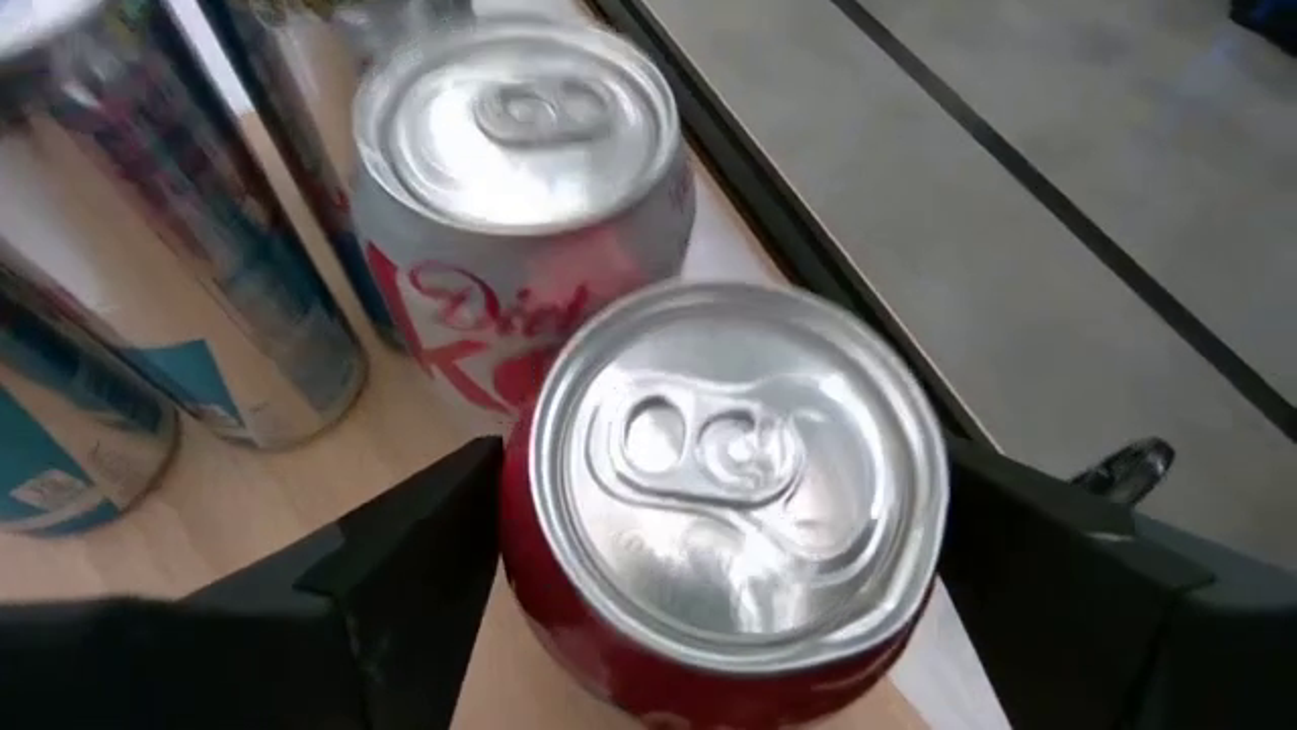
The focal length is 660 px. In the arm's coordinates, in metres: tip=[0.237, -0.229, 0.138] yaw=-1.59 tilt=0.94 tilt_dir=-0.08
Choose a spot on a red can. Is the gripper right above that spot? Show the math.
Red can: pixel (722, 477)
Spot straight below the gripper: (706, 476)
Offset right in the picture ≈ -0.003 m
Offset up in the picture ≈ -0.011 m
Picture right, in the arm's axes = (cos(yaw), sin(yaw)) = (cos(-1.59), sin(-1.59)) = (-0.019, -1.000)
Picture up, in the arm's axes = (-sin(yaw), cos(yaw)) = (1.000, -0.019)
Move = offset right * picture right + offset up * picture up = -0.003 * (-0.019, -1.000) + (-0.011) * (1.000, -0.019) = (-0.011, 0.003) m
Target = tip + move = (0.237, -0.229) + (-0.011, 0.003) = (0.226, -0.226) m
Distance to move = sqrt((-0.011)^2 + 0.003^2) = 0.011 m
Lined up (within 0.02 m)? 0.011 < 0.02, so yes
